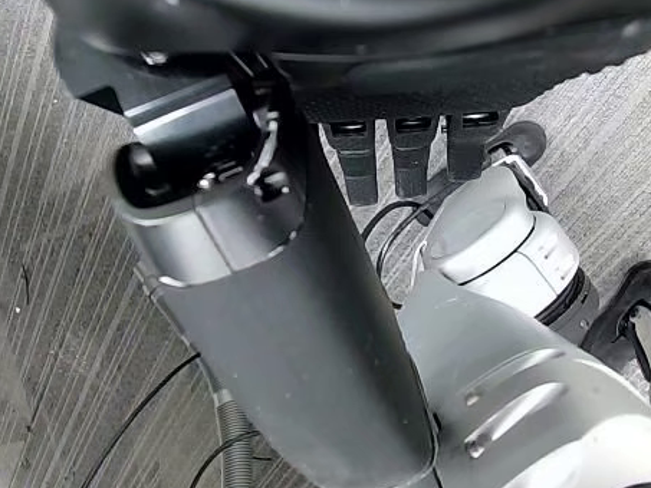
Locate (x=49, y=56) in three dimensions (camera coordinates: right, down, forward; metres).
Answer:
(-0.454, -0.310, 0.735)

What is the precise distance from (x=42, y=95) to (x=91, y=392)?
0.631 m

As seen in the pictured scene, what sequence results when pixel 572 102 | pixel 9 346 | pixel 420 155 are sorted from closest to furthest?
pixel 420 155
pixel 572 102
pixel 9 346

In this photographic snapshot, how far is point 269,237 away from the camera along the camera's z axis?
0.071 meters

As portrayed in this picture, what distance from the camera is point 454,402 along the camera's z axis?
158 mm

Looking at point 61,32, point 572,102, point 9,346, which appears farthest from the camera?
point 9,346

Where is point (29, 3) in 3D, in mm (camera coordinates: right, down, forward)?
(-474, -387, 713)

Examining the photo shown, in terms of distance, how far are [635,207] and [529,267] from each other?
1.249ft

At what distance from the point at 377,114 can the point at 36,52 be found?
2.865 feet

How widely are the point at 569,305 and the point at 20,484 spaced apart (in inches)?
57.51

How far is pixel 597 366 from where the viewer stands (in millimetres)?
141

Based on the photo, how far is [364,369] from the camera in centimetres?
9.1

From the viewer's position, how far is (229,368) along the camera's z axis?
0.274 feet

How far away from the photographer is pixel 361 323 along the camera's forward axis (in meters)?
0.088

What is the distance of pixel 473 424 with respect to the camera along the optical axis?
0.144 m

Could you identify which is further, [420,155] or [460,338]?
[460,338]

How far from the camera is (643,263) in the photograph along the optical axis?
0.583 meters

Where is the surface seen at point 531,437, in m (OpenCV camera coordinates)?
(0.061, 0.057, 0.126)

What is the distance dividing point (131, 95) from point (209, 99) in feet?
0.038

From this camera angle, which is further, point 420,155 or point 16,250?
point 16,250

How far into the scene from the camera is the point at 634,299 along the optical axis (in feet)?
1.878

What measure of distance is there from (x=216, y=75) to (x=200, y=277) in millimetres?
32

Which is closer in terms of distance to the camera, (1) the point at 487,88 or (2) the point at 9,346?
(1) the point at 487,88
